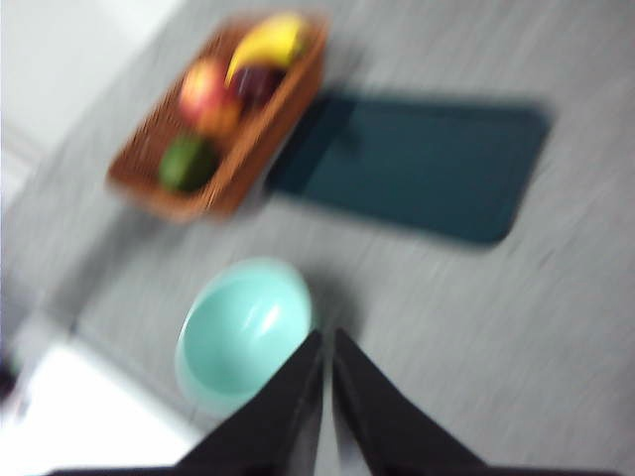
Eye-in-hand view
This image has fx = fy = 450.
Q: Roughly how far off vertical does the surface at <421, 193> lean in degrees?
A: 89 degrees
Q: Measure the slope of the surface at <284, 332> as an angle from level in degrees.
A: 8 degrees
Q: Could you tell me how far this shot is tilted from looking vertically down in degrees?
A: 39 degrees
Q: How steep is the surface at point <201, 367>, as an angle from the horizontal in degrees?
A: 74 degrees
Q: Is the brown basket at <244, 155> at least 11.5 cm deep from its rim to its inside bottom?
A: no
